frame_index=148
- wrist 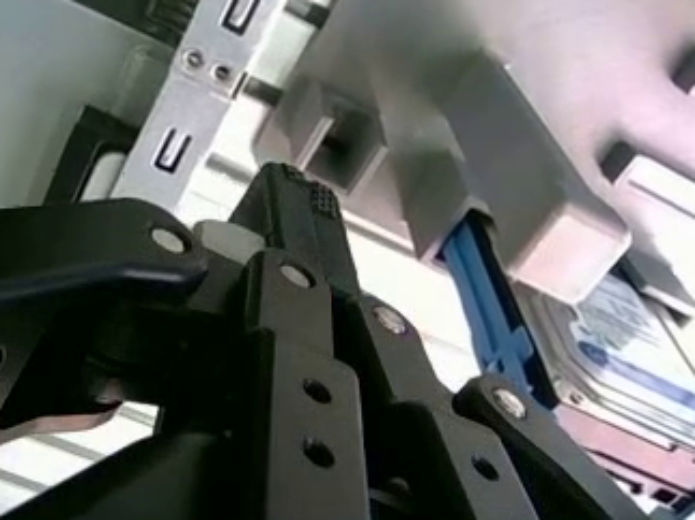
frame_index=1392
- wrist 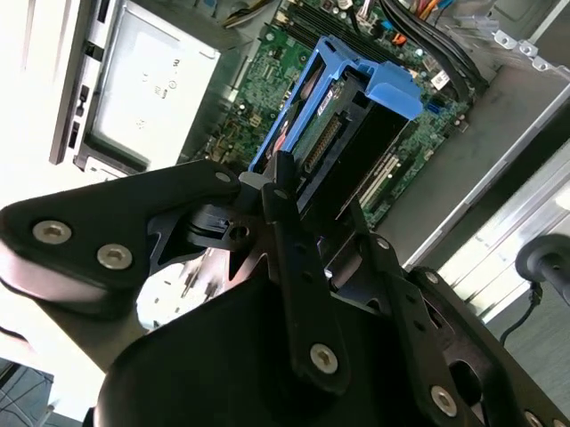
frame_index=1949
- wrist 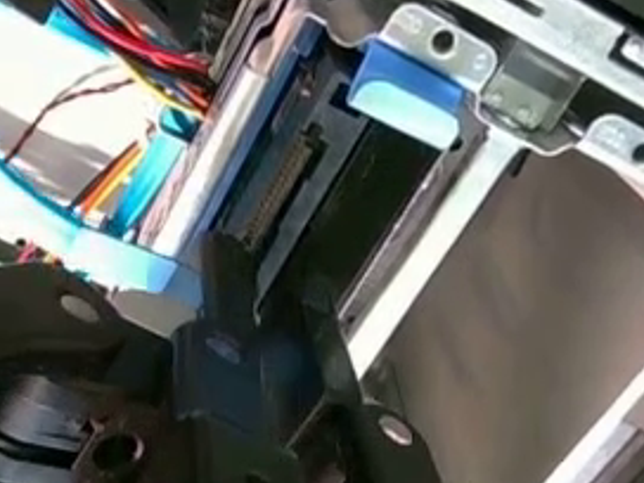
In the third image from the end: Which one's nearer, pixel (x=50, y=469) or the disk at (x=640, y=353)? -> disk at (x=640, y=353)
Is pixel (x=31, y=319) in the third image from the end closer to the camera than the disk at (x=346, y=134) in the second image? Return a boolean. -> true
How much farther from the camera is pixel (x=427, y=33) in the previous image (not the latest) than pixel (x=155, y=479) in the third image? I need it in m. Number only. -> 0.21
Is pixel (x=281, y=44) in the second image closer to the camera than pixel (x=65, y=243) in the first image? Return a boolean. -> false
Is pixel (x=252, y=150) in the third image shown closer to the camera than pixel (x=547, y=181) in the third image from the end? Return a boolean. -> true
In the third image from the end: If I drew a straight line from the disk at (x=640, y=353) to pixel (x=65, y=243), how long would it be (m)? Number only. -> 0.27
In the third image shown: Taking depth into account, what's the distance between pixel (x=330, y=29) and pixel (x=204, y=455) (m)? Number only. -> 0.08
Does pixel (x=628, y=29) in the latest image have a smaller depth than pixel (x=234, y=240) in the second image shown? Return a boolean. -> false
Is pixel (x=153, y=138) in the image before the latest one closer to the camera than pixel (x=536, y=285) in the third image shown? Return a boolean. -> false
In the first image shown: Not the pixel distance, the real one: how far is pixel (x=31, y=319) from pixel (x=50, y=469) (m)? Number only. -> 0.42
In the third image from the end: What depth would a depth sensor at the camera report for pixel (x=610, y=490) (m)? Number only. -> 0.11
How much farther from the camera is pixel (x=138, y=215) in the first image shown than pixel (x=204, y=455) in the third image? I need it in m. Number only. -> 0.02
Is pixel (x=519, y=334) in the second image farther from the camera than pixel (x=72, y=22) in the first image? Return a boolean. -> true
